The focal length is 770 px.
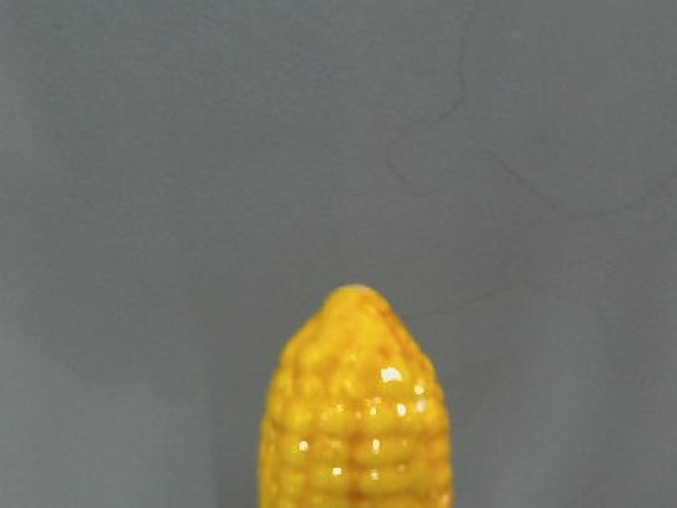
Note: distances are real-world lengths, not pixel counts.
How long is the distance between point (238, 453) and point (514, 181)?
0.102 meters

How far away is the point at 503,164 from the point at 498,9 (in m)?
0.038

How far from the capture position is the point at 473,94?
0.194m

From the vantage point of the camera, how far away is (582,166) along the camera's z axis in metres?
0.198

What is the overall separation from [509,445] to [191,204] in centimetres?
10.5

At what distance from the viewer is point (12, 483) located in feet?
0.690

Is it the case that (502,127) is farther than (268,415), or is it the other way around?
(502,127)

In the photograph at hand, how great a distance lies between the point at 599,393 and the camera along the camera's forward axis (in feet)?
0.688

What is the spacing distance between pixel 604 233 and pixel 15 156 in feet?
0.499

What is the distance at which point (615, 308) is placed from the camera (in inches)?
8.08

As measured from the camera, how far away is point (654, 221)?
201mm

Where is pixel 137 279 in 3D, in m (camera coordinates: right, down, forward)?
(-0.053, 0.007, 0.200)

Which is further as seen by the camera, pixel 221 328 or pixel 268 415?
pixel 221 328

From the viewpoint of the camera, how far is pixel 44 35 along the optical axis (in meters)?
0.187

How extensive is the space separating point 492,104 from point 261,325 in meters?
0.082

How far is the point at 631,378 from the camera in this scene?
20.9 centimetres

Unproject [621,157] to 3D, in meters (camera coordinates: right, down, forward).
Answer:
(0.071, -0.024, 0.198)

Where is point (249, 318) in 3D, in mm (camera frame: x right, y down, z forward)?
(-23, 17, 203)

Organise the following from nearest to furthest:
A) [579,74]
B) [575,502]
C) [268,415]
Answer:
1. [268,415]
2. [579,74]
3. [575,502]

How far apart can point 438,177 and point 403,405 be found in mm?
75

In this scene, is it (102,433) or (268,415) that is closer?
(268,415)

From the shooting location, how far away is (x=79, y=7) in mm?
186

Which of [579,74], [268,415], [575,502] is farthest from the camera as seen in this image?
[575,502]
